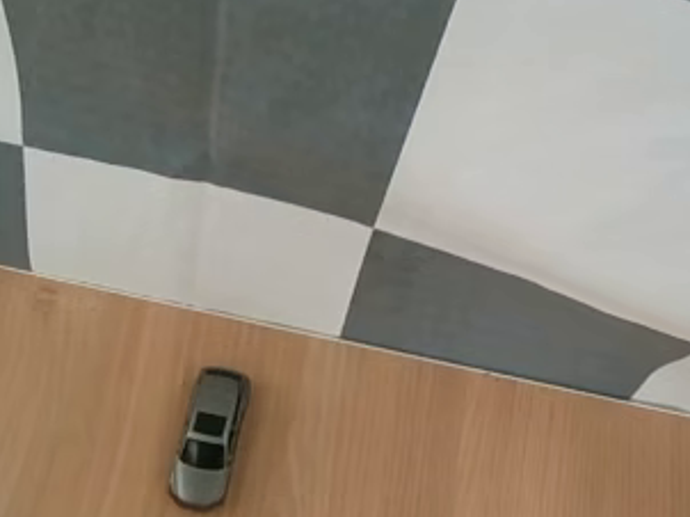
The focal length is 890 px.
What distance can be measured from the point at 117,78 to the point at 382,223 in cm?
12.3

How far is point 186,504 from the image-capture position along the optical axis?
1.291ft

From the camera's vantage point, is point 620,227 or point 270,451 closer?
point 620,227

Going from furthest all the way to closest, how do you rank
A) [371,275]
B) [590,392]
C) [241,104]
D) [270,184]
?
[590,392], [371,275], [270,184], [241,104]

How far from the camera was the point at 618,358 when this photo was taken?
16.79 inches

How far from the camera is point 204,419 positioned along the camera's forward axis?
39.9 cm

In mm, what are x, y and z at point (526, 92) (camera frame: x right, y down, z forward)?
(61, -55, 302)

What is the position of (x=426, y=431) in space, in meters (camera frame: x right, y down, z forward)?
(0.040, 0.086, 0.437)

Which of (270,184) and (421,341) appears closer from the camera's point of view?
(270,184)

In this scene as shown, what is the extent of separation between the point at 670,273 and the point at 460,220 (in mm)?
87

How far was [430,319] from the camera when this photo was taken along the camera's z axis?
1.423 feet

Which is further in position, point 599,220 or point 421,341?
point 421,341

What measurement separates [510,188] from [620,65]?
7.3 centimetres

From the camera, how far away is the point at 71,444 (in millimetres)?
406

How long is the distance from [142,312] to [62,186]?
0.077m

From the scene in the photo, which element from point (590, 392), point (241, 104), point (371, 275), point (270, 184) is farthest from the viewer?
point (590, 392)

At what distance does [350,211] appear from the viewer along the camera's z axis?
1.255ft

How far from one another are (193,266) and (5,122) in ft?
0.351

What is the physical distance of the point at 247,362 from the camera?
0.438 m

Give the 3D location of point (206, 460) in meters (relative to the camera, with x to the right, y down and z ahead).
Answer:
(-0.062, 0.092, 0.394)

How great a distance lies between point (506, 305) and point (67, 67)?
8.49 inches

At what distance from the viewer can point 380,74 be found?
1.023ft

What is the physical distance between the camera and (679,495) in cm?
44.3
